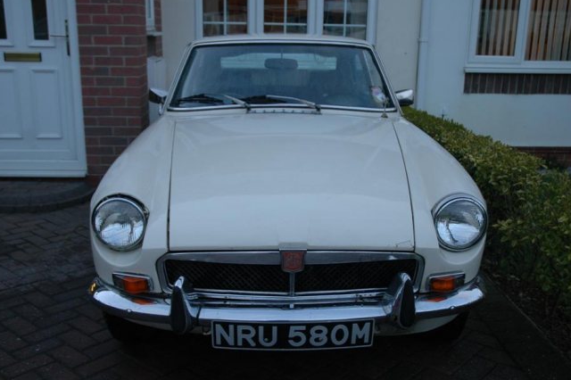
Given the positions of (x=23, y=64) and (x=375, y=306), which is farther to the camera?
(x=23, y=64)

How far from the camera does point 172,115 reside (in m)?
3.82

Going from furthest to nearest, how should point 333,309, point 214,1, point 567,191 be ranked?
point 214,1 → point 567,191 → point 333,309

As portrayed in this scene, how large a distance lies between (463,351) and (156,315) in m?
1.72

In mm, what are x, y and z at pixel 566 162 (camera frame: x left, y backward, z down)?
(-3832, -7929, -371)

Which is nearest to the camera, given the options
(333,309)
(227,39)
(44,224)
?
(333,309)

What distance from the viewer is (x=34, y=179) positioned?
5896 millimetres

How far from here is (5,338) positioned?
323 cm

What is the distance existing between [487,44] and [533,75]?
2.44 ft

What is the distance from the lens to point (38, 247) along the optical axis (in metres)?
4.52

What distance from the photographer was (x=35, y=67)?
574cm

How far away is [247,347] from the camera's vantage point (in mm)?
2455

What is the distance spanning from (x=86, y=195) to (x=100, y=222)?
3.12 m

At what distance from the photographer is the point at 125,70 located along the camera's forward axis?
18.7 ft

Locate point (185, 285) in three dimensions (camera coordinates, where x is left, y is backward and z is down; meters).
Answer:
(0.43, -2.51, 0.41)

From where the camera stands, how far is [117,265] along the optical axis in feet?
8.47

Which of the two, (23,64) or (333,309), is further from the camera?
(23,64)

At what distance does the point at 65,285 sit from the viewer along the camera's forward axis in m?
3.90

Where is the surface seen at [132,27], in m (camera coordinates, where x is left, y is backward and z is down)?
(1.48, -5.63, -1.58)

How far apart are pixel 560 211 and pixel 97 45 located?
4.41 m

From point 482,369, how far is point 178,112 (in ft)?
7.83

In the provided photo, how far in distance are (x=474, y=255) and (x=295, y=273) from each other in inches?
33.2

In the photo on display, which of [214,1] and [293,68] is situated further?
[214,1]
